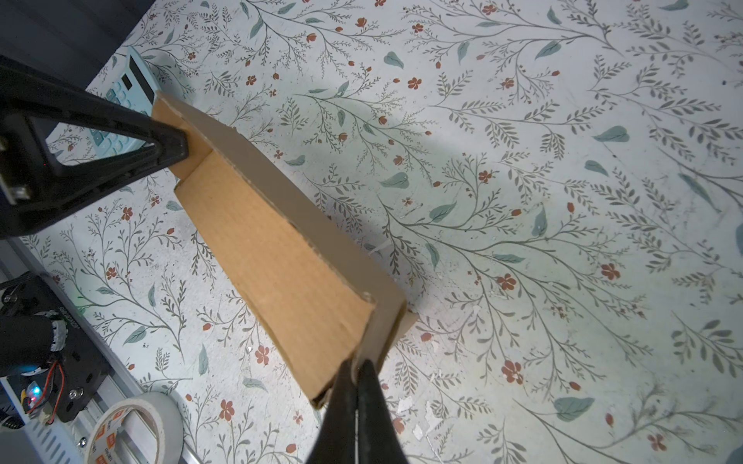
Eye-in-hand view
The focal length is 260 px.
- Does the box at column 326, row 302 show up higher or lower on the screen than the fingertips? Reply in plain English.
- The box at column 326, row 302 is higher in the photo.
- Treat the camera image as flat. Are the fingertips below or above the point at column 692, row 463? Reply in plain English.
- In the camera image, the fingertips are above the point at column 692, row 463.
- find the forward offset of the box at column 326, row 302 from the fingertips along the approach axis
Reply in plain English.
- Along the tool axis, the box at column 326, row 302 sits beyond the tool tip by 2.6 centimeters.
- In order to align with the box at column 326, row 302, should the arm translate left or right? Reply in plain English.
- Compared with the jaws, the box at column 326, row 302 is off to the left.
